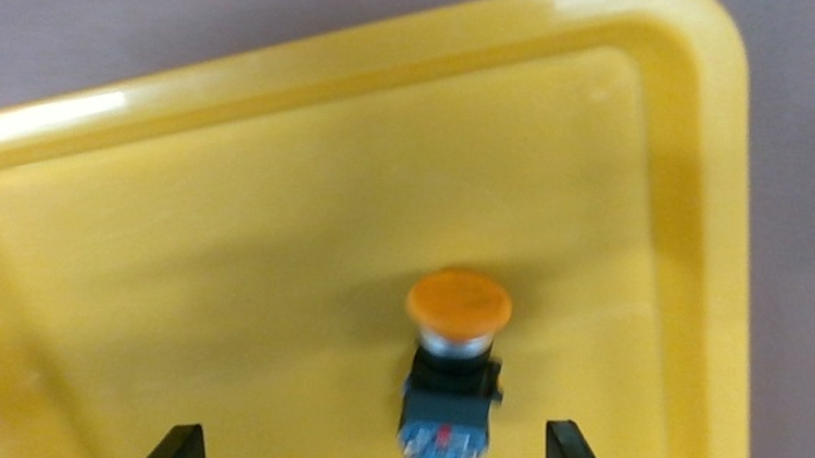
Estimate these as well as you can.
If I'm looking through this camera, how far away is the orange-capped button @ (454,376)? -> about 22.0 cm
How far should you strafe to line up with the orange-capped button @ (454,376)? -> 2.7 cm to the right
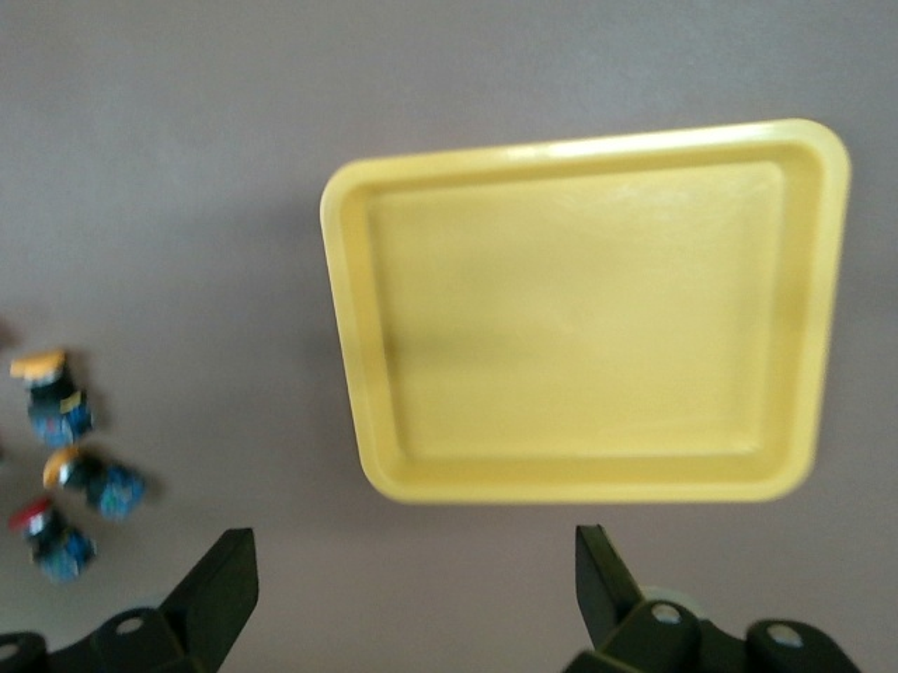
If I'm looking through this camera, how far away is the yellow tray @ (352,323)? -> about 39.8 cm
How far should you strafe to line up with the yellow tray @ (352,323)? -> 6.0 cm to the left
